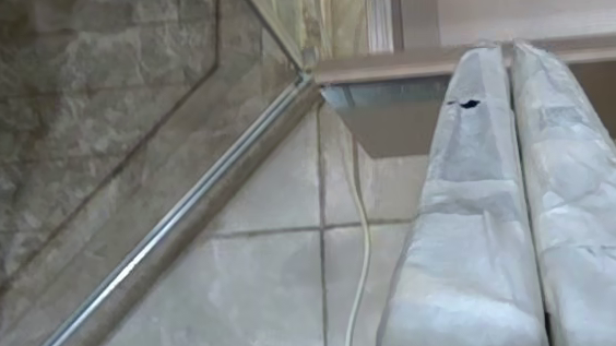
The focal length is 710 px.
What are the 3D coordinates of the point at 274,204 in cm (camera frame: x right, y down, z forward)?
(-3.4, 3.3, 82.1)

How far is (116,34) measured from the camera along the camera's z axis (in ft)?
2.861

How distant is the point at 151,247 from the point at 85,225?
0.286ft

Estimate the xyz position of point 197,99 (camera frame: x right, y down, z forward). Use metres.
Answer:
(-0.122, -0.085, 0.841)

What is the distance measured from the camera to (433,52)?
1.211 ft

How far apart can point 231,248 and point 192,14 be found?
10.90 inches

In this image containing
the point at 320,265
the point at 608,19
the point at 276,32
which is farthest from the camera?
the point at 320,265

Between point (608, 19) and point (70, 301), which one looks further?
point (70, 301)

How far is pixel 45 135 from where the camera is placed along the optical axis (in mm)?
863

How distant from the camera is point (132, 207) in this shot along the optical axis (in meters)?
0.830

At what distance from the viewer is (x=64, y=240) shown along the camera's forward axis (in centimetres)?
83.7

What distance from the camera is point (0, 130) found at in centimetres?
87.3

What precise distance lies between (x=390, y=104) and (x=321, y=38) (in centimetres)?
43.0

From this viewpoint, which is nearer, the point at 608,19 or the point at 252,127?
the point at 608,19

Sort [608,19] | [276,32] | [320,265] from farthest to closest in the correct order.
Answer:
[320,265]
[276,32]
[608,19]

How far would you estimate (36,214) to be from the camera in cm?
84.8

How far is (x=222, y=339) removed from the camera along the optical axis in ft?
2.643

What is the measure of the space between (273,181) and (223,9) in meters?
0.214

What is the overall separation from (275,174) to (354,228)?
4.28 inches

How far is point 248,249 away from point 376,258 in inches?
5.52

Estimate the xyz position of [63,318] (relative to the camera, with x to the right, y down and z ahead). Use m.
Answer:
(-0.246, 0.147, 0.818)

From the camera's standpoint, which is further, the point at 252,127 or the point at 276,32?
the point at 252,127

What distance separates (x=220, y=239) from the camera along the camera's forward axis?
824 mm
